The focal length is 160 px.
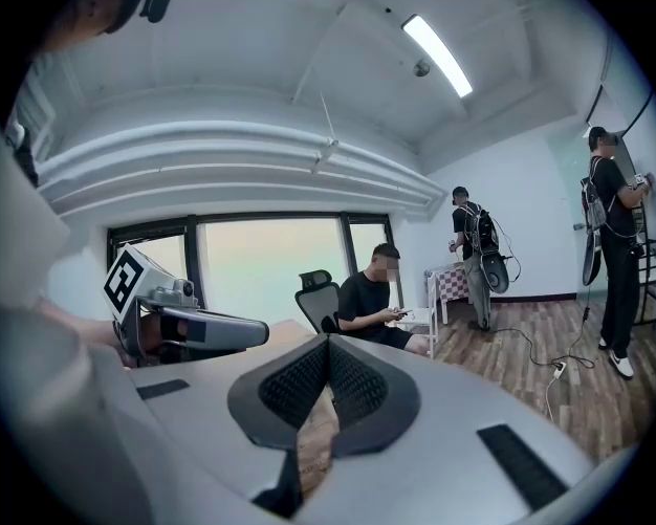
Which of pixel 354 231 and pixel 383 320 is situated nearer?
pixel 383 320

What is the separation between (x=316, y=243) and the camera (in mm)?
1815

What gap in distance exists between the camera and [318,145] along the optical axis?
3.297 ft

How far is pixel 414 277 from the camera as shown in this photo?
2.279 metres

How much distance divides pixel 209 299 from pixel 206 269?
264 millimetres

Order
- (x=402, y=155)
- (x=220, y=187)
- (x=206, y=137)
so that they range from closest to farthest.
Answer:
(x=206, y=137) < (x=220, y=187) < (x=402, y=155)

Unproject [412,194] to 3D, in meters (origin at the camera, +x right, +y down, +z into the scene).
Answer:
(1.344, -1.087, 2.220)

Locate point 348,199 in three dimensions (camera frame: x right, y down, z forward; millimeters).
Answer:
(228, -708, 1692)

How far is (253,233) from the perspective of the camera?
1463 millimetres

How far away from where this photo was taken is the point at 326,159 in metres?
1.123

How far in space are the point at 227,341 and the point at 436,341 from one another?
2.139 meters

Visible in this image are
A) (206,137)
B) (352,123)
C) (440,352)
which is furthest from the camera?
(352,123)

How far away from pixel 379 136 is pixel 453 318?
3.094 metres

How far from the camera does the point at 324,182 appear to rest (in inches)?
58.34

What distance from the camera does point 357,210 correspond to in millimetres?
2018

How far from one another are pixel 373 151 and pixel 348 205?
1038mm

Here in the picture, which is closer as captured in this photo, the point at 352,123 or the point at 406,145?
the point at 352,123

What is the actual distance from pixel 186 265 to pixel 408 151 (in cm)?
383.1

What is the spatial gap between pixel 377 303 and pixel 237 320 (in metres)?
1.055

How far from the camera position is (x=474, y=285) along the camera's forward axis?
1432 mm

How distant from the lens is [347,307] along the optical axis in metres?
0.995

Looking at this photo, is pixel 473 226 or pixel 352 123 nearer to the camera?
pixel 473 226

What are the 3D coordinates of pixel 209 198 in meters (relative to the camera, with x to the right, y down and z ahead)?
(-0.899, -0.478, 0.983)
